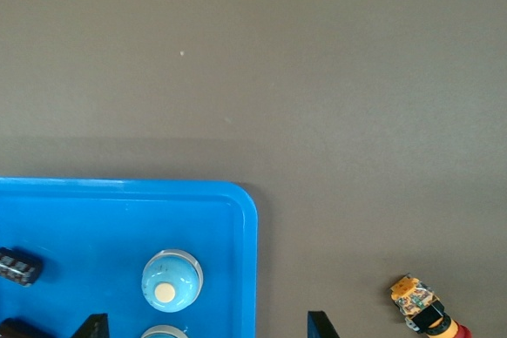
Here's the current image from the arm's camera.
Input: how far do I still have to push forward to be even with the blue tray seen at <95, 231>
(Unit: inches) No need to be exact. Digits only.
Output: 8
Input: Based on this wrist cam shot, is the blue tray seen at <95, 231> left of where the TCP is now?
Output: Yes.
